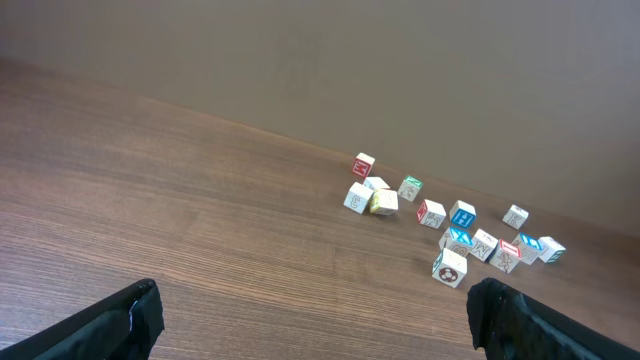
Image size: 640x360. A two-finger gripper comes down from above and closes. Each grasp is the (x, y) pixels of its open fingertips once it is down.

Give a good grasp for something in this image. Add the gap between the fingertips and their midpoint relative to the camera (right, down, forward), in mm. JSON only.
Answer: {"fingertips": [[430, 255], [463, 291]], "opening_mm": 59, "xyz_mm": [157, 115, 405]}

